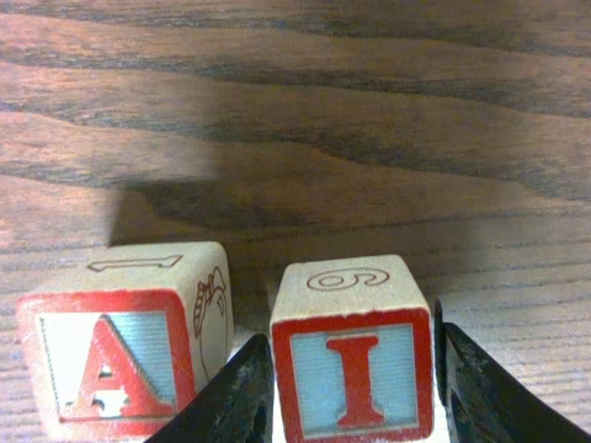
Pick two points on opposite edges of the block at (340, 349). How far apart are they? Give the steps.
Real size ≈ 2.9 cm
Endpoints: (274, 352), (430, 347)
Size in the image = sqrt((430 - 274)^2 + (352 - 347)^2) = 156 px
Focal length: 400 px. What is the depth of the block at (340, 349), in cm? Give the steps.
Distance from the camera = focal length * real size / size in the image = 400 * 2.9 / 156 = 7.4 cm
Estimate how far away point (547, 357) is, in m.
0.110
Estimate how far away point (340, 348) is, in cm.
7.3
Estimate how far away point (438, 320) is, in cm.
10.5
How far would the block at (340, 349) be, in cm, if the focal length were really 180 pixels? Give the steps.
Distance from the camera = focal length * real size / size in the image = 180 * 2.9 / 156 = 3.3 cm
